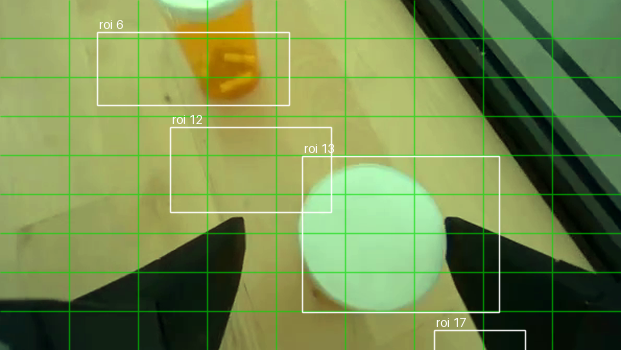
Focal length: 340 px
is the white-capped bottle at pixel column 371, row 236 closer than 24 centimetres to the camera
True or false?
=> True
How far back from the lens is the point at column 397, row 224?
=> 10.1 centimetres
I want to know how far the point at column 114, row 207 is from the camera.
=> 17.0 centimetres
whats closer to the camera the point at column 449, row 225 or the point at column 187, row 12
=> The point at column 449, row 225
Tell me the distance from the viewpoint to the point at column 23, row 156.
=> 18.0 centimetres
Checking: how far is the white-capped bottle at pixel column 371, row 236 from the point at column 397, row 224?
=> 0.9 centimetres
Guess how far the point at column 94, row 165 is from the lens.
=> 17.9 centimetres
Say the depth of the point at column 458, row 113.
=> 19.7 centimetres
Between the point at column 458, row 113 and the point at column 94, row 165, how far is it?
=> 20.5 centimetres
